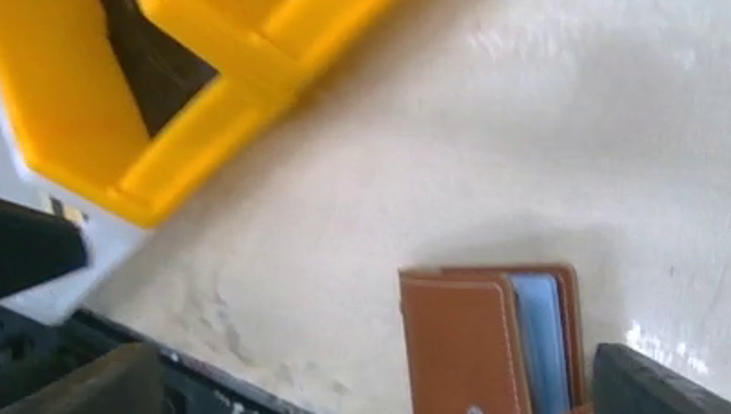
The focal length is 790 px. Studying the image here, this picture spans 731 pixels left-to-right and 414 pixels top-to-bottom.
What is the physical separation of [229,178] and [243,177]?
1.1cm

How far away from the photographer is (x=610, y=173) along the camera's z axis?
0.895ft

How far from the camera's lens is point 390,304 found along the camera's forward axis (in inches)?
13.42

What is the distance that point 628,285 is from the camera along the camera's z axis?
272 millimetres

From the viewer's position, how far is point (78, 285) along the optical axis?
0.438 metres

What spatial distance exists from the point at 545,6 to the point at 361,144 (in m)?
0.100

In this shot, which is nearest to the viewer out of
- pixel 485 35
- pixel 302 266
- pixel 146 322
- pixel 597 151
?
pixel 597 151

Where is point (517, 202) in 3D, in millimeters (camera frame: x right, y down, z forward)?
(58, -2, 297)

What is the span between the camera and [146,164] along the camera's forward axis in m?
0.366

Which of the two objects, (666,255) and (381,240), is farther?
(381,240)

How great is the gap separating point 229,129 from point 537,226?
13.9cm

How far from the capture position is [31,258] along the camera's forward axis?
0.730ft

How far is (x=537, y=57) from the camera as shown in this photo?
0.941 feet

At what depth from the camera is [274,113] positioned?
13.19 inches

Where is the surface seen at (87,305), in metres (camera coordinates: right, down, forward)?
(-0.174, 0.062, 0.496)

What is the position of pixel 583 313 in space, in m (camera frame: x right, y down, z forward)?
(0.079, 0.039, 0.284)

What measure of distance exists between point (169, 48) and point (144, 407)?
28.9cm

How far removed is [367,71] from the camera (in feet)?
1.108

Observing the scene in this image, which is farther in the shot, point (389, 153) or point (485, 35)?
point (389, 153)

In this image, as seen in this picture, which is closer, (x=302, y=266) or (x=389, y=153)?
(x=389, y=153)

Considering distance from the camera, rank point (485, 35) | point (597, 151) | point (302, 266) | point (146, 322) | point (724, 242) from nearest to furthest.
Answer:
point (724, 242), point (597, 151), point (485, 35), point (302, 266), point (146, 322)

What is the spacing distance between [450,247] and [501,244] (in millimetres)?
24
